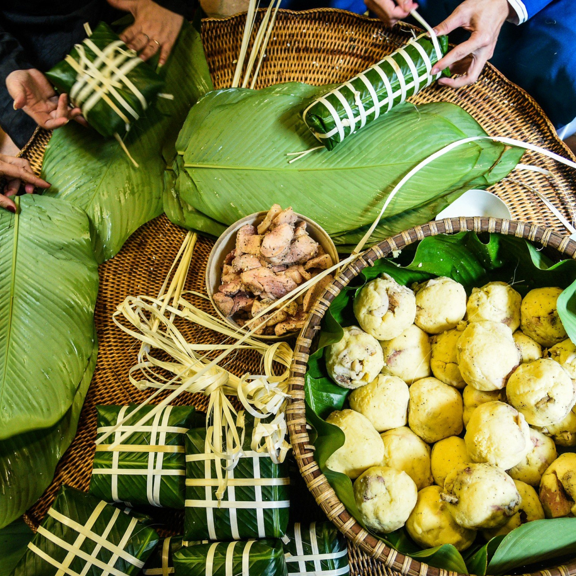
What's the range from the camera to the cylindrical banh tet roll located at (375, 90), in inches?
About 31.8 inches.

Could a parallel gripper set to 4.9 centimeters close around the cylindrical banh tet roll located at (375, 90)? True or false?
False.

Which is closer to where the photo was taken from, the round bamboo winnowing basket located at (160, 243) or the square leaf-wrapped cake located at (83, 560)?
That would be the square leaf-wrapped cake.

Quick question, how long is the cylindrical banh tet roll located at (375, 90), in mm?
Probably 222 millimeters.

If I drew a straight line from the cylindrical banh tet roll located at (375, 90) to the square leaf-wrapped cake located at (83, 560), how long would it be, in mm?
Close to 720 millimeters.

